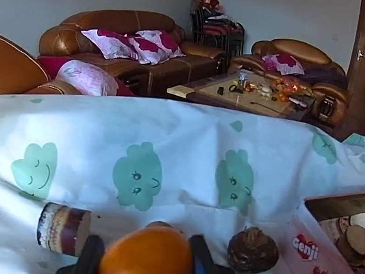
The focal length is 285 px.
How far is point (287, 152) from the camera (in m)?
0.262
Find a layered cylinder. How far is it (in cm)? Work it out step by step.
Location: (64, 228)
Edge pixels: (57, 253), (68, 207)
Size in the image = √((68 - 57)² + (253 - 207)²) = 47 px
True size ≈ 3.2 cm
Depth = focal length × true size / size in the image = 285 × 3.2 / 47 = 19.4 cm
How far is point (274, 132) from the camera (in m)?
0.267
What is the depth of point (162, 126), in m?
0.267
